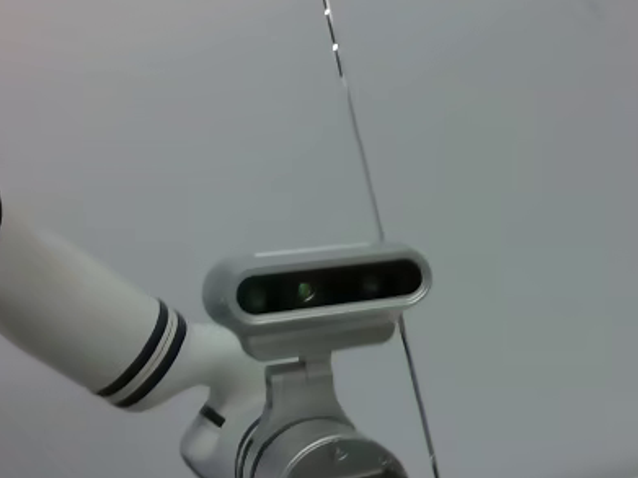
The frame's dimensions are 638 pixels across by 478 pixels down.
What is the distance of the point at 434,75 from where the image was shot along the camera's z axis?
0.85m

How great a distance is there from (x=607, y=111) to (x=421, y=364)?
0.27 meters

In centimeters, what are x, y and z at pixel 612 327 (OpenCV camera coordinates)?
(25.6, 7.7, 84.2)

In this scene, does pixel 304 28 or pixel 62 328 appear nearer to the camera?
pixel 62 328

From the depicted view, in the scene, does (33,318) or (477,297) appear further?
(477,297)

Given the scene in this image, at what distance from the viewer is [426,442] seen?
0.84 metres

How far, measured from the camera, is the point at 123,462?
842 millimetres

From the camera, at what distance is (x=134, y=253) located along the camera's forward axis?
838 mm

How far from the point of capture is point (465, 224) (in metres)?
0.84

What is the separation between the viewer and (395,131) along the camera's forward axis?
0.84 metres

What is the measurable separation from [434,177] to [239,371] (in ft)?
1.16

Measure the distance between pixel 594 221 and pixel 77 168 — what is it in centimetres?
43.9

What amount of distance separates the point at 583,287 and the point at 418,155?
184 millimetres

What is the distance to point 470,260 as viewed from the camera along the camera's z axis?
843mm

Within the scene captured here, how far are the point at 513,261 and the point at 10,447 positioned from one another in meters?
0.45

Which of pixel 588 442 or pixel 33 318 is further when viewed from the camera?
pixel 588 442

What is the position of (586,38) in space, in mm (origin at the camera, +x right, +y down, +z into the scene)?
(231, -174, 848)

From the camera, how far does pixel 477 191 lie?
84.4 cm

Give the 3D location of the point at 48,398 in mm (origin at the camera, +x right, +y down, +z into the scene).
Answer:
(-223, 133, 842)

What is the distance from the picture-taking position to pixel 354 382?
0.84 m

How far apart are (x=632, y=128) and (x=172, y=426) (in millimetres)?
471
